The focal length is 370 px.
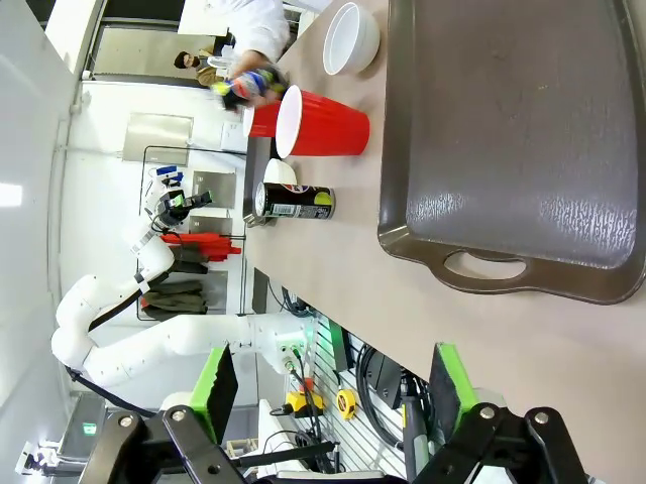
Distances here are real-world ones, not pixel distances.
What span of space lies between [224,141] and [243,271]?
1.681 meters

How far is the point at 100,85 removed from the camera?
3.548 meters

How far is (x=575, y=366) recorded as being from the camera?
0.669ft

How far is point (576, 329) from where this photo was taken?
0.680 feet

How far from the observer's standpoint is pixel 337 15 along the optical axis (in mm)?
472

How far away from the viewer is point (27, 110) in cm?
244.1

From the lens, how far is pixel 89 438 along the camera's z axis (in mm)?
3145

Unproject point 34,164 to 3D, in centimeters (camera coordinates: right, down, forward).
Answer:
(-297.0, -86.5, 279.2)

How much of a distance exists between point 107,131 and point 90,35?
52.83 inches

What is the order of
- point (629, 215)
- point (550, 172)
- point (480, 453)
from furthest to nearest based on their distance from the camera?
point (550, 172)
point (629, 215)
point (480, 453)

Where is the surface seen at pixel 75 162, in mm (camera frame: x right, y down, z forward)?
(-2982, -1032, 3520)

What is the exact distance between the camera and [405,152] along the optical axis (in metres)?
0.388

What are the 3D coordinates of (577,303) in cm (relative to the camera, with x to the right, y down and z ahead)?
(17.1, 3.6, 20.9)

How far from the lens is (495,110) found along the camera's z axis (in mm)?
275

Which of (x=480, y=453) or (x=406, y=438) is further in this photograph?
(x=406, y=438)

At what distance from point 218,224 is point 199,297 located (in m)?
0.935

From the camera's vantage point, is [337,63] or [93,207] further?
[93,207]

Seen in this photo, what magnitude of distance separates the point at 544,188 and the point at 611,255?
0.073 metres

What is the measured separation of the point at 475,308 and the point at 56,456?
4.135 meters

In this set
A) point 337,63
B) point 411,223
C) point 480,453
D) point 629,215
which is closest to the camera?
point 480,453

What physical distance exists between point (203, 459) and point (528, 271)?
0.783 feet

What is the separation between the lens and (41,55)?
2.422 m

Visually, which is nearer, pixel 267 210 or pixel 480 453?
pixel 480 453
